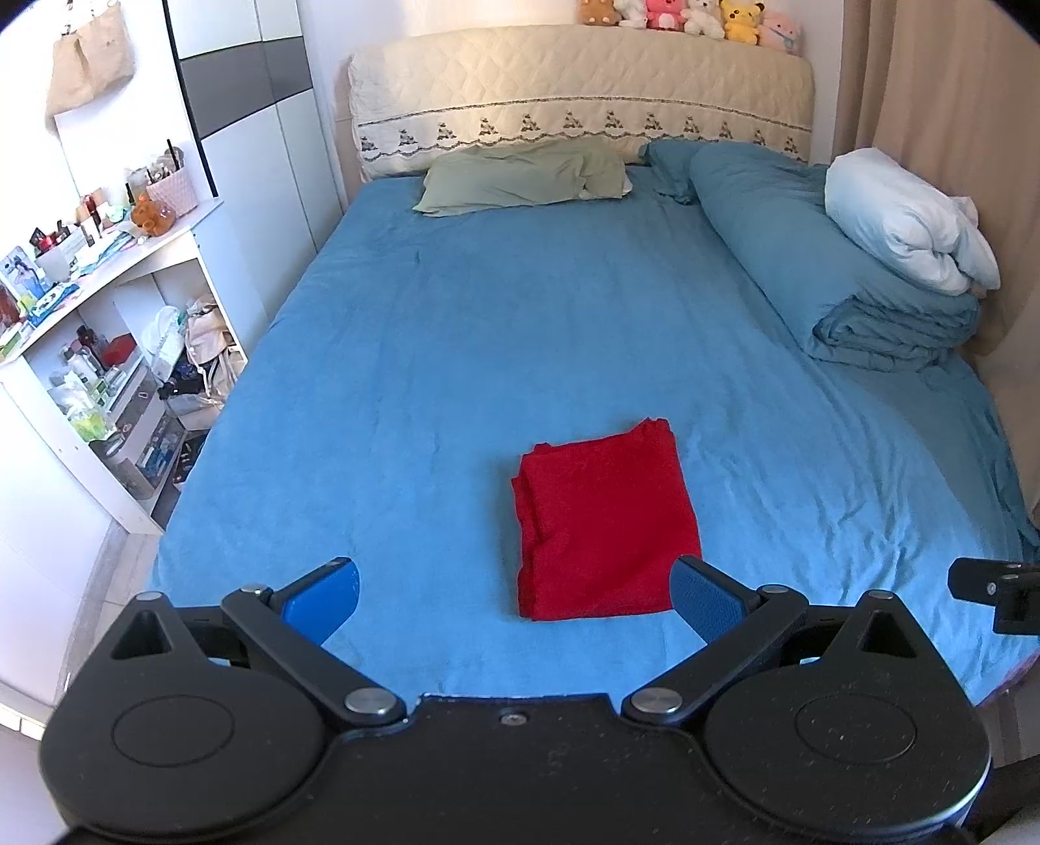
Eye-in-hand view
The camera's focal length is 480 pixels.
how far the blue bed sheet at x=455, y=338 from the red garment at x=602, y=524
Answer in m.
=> 0.476 meters
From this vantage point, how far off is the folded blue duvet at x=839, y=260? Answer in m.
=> 0.688 meters
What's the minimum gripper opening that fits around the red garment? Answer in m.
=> 0.225 meters
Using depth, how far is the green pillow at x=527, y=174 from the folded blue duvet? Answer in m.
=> 0.961 meters
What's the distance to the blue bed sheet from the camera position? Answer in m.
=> 0.881 meters
